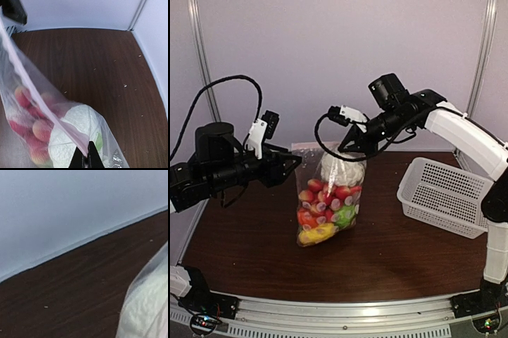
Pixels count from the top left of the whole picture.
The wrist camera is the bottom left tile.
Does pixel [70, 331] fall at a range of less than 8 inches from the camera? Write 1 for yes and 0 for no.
0
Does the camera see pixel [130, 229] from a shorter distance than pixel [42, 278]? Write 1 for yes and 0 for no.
0
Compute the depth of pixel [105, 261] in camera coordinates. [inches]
~25.4 inches.
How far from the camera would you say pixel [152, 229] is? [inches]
~29.1 inches.
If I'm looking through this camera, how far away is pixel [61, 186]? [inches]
~24.4 inches.
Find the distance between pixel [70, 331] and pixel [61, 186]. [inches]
~13.2 inches.
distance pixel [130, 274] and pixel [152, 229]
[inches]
~8.1 inches.
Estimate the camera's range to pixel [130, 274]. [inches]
~23.6 inches.
